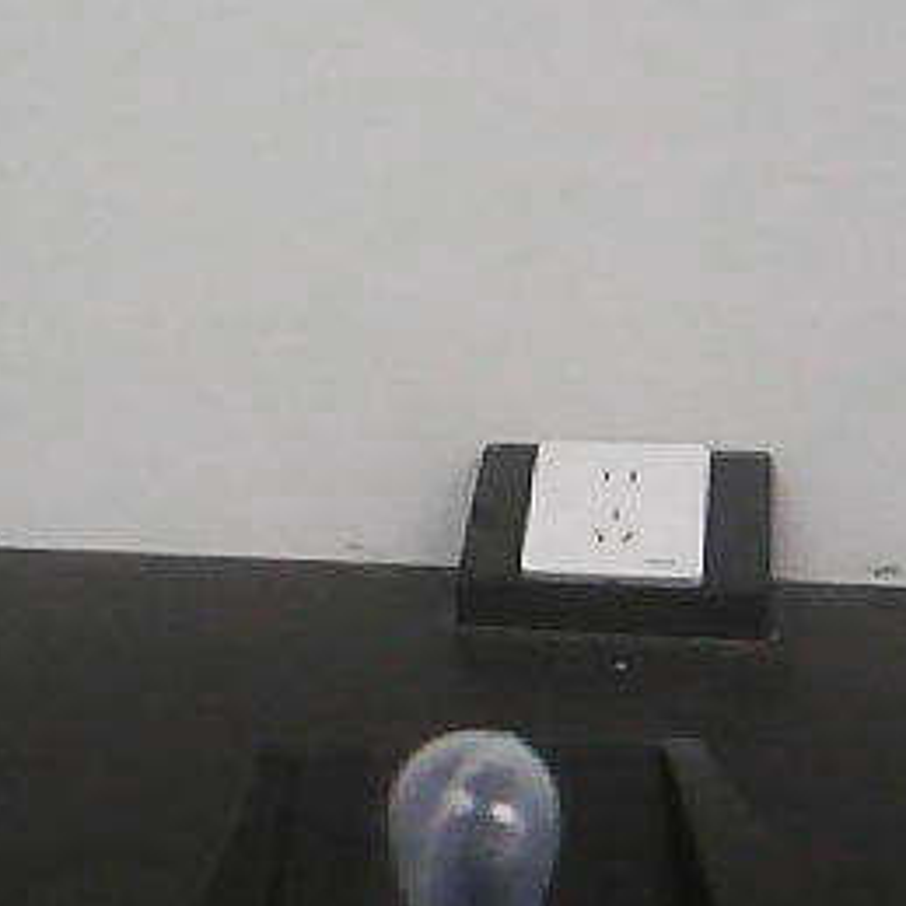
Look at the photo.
1. Give me the width of the wall socket at <620, 512>, please. Roughly is fine. Don't use digits.
nine centimetres
